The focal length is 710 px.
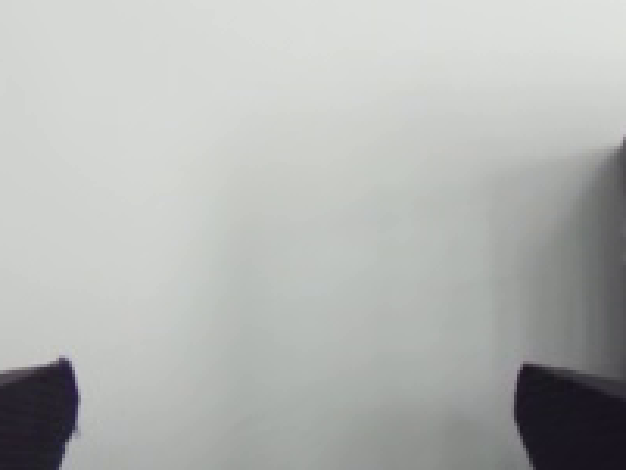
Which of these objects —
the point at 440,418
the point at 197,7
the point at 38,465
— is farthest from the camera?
the point at 197,7

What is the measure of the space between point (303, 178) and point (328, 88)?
29mm

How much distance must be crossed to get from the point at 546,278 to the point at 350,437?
0.07 m

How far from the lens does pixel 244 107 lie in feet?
0.67

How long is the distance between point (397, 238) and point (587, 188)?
57 mm

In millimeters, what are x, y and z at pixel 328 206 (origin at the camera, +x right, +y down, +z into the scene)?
(4, -8, 194)

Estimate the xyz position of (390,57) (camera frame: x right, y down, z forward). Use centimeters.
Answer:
(2.3, -5.3, 20.6)

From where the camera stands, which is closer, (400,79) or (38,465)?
(38,465)

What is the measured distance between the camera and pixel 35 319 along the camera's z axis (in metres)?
0.19

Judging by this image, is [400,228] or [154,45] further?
[154,45]

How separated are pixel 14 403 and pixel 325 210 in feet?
0.39

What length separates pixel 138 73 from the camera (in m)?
0.21

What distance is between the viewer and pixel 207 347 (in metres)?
0.18

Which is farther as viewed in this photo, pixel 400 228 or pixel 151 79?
pixel 151 79

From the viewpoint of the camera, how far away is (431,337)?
18.1 cm

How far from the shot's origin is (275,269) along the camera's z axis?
0.19 meters

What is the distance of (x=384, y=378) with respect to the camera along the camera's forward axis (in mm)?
179

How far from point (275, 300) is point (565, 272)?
0.258 ft

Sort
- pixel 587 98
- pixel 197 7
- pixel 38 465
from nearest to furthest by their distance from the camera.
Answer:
pixel 38 465 → pixel 587 98 → pixel 197 7

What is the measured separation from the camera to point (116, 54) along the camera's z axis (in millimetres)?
214

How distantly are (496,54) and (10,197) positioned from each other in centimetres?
15.4

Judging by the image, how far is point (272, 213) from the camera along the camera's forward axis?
0.19m

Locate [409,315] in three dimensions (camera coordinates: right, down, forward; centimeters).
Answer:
(2.5, 2.1, 18.3)
